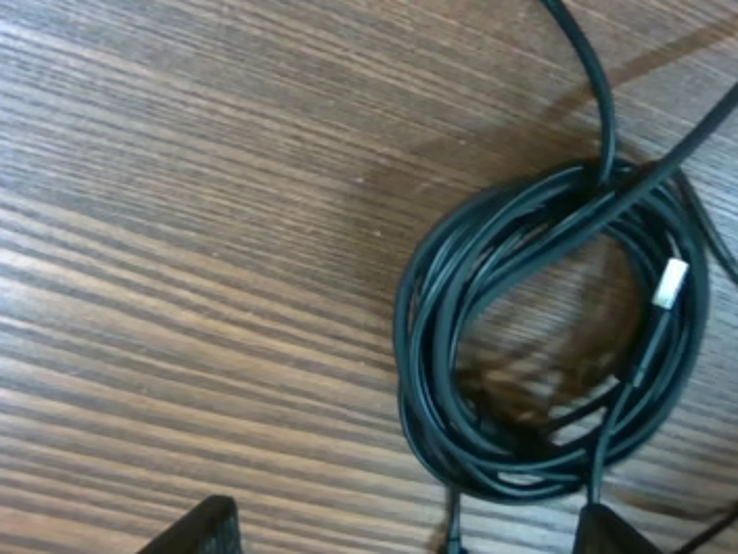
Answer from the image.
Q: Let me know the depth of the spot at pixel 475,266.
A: approximately 17.6cm
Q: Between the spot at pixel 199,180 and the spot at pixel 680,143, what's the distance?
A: approximately 12.6cm
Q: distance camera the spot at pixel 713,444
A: approximately 21.9cm
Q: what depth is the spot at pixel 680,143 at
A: approximately 17.7cm
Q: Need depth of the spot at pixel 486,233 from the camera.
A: approximately 17.2cm
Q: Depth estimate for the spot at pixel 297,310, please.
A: approximately 18.8cm
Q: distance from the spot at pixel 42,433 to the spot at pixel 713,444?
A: approximately 21.0cm
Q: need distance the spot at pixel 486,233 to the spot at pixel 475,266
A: approximately 0.9cm
